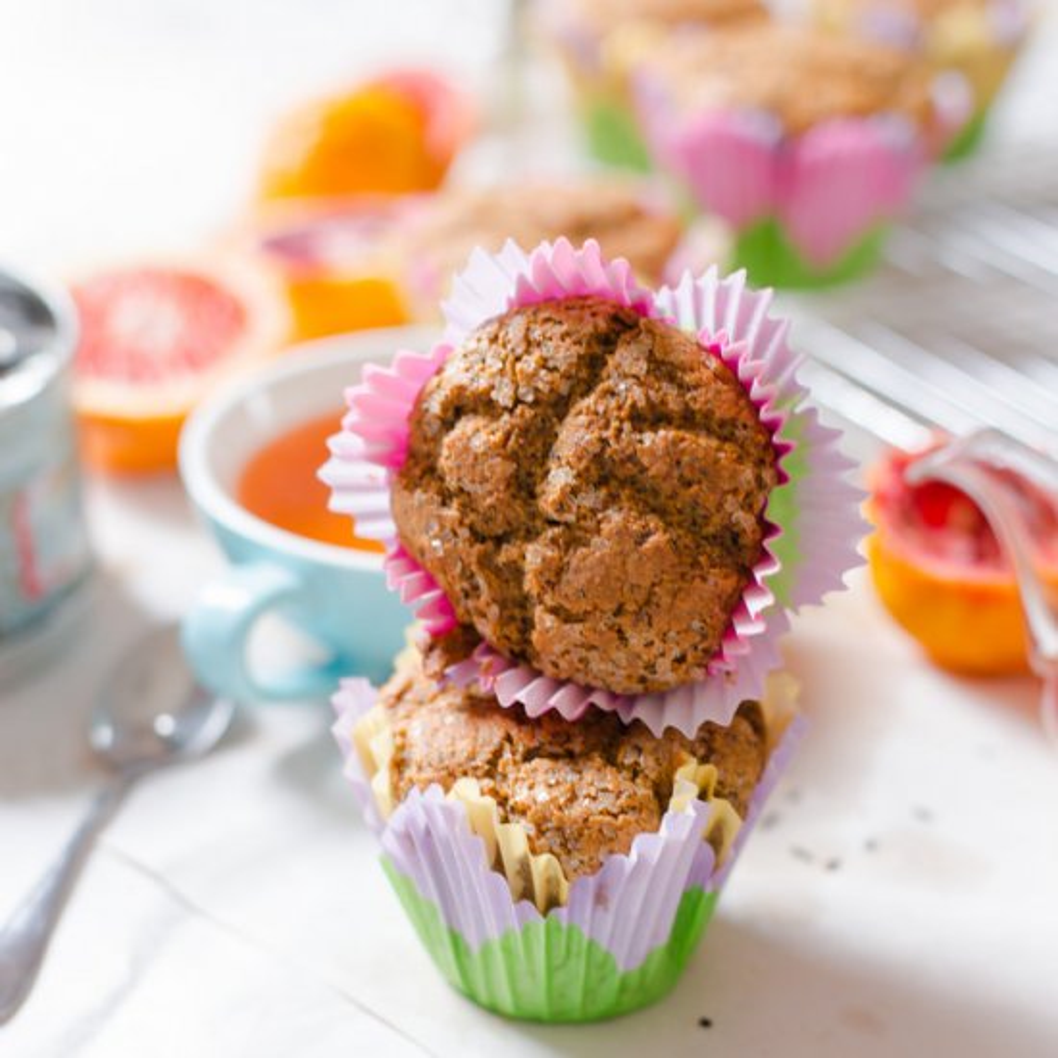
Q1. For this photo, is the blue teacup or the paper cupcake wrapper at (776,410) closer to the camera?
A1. the paper cupcake wrapper

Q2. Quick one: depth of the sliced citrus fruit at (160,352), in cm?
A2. approx. 62.7 cm

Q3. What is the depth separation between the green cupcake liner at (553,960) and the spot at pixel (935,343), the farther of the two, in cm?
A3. approx. 26.2 cm

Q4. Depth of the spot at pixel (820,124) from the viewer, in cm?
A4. approx. 69.6 cm

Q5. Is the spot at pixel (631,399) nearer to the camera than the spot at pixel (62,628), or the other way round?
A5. the spot at pixel (631,399)

